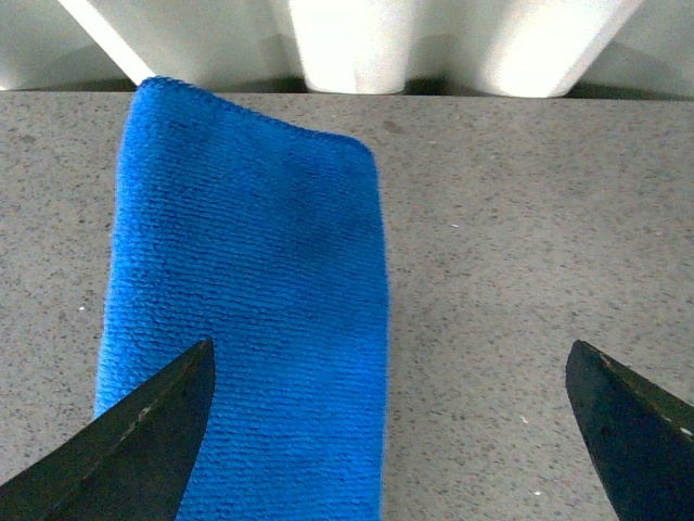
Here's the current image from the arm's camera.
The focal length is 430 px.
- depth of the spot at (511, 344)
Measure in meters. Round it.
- About 0.30 m from the camera.
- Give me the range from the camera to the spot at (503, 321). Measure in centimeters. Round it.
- Maybe 30 cm.
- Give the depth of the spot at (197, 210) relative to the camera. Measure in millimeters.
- About 152 mm from the camera.
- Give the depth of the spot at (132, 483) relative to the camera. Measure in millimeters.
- Its depth is about 70 mm.
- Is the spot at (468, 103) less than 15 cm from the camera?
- No
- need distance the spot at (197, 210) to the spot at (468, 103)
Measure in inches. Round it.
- Roughly 10 in in a straight line.
